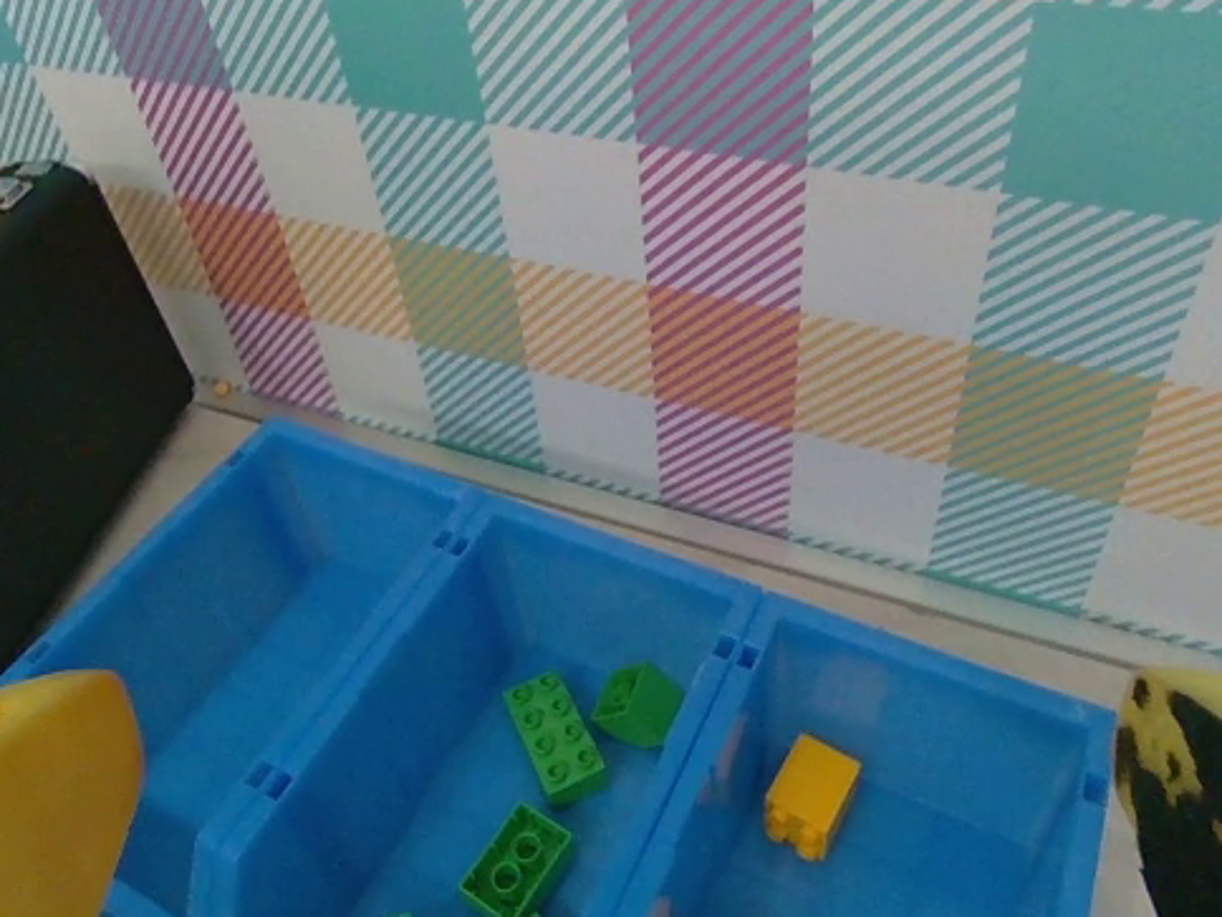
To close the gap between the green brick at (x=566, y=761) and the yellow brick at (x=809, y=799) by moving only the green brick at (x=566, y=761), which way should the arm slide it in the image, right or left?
Right

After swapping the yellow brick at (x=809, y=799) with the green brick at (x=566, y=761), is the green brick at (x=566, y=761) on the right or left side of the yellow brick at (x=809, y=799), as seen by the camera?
Right

